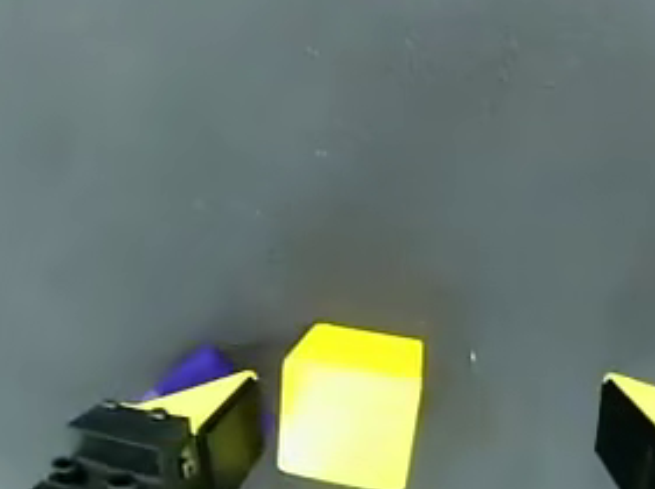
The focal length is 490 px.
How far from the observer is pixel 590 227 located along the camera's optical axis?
0.116 metres

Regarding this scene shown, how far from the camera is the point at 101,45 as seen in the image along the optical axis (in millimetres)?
141

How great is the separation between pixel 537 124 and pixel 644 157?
0.106ft

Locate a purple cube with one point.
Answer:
[203,371]

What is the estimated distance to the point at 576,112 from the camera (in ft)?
0.373

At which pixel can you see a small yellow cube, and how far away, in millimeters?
(350, 406), 101 millimeters

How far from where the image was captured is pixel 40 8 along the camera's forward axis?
0.146m

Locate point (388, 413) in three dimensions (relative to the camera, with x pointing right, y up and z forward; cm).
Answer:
(1.2, -3.6, 9.9)

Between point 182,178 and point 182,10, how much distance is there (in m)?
0.051

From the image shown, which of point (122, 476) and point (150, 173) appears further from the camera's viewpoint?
point (150, 173)

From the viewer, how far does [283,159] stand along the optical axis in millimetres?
131

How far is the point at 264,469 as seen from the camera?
143 millimetres

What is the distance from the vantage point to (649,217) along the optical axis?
0.112 m

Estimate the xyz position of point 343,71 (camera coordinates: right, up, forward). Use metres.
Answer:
(0.003, 0.046, 0.126)

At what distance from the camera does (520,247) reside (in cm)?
12.0

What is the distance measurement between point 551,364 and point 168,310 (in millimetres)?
111

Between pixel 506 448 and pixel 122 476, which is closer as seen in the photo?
pixel 122 476

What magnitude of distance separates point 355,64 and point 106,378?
0.419 ft

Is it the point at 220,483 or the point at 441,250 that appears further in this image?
the point at 441,250
